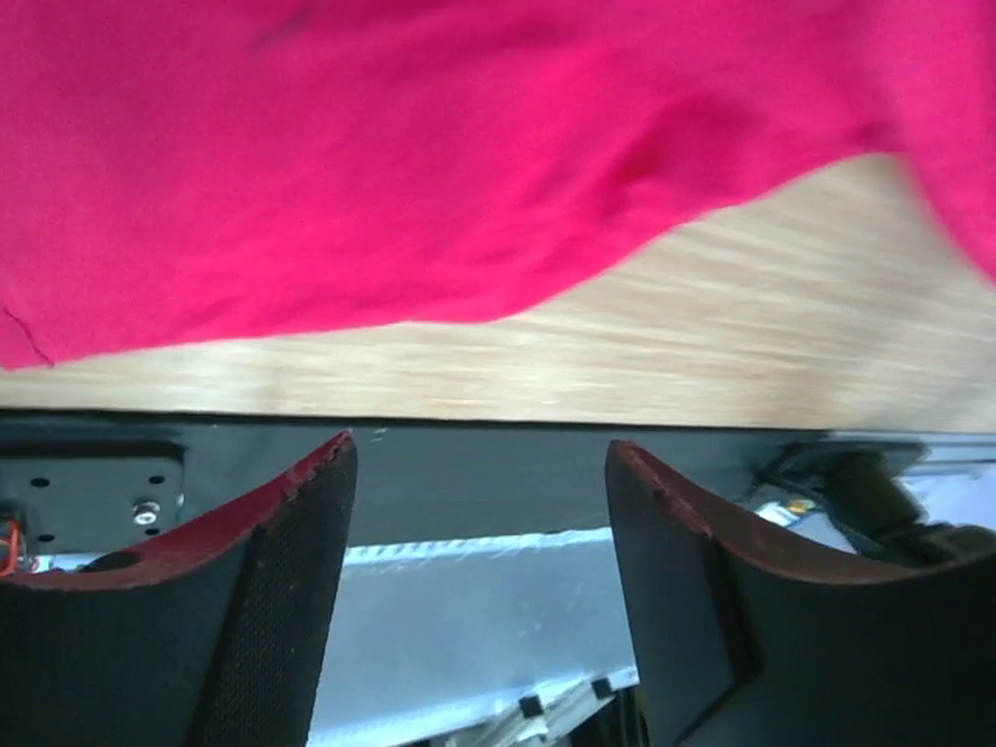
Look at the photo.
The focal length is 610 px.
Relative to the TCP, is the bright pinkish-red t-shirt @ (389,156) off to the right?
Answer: no
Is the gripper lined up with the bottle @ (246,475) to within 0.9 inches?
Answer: not in frame
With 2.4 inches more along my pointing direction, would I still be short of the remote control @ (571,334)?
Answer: can't see any remote control
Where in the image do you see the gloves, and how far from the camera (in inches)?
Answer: no gloves in view
